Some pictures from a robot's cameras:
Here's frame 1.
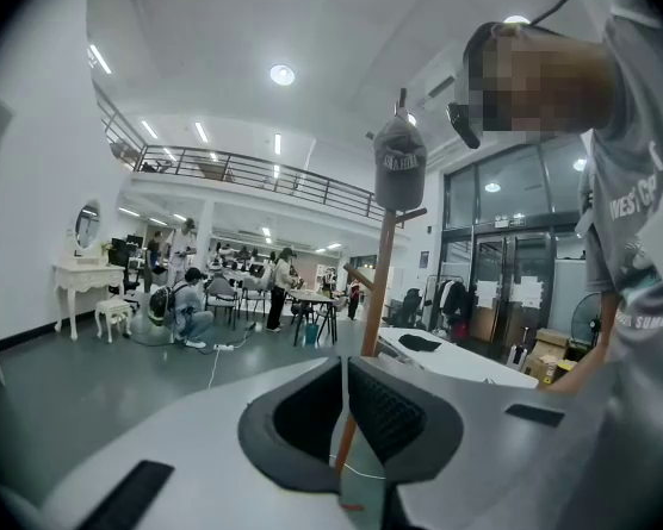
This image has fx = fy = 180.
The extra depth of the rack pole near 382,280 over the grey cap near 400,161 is 0.07 metres.
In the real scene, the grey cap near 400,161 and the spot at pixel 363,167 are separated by 5.32 metres, point to point.
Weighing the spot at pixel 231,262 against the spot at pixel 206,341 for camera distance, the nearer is the spot at pixel 206,341.
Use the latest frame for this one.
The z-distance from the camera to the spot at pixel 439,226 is 3.75 metres.
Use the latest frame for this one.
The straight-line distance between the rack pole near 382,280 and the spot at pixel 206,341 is 2.56 metres.
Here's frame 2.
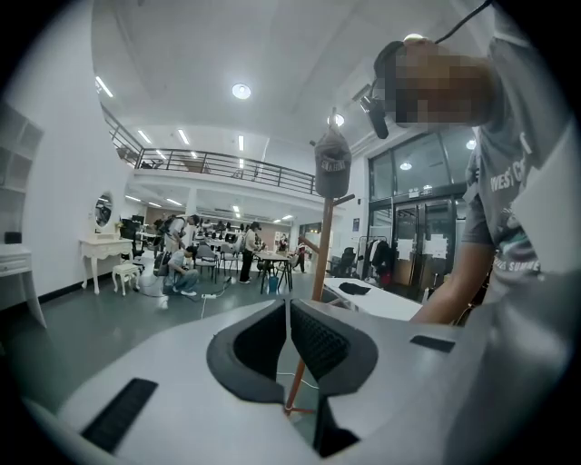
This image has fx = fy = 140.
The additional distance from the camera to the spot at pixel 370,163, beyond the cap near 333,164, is 3.54 metres.
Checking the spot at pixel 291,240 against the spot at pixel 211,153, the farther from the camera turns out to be the spot at pixel 291,240.
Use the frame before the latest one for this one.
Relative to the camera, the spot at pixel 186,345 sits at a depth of 1.74 metres.
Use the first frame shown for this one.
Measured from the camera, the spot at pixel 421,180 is 0.34 metres away.
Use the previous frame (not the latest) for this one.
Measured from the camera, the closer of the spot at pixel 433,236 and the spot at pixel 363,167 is the spot at pixel 433,236.
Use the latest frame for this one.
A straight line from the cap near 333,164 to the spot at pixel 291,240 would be 6.38 metres long.
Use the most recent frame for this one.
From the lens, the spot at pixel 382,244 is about 2.90 metres away.
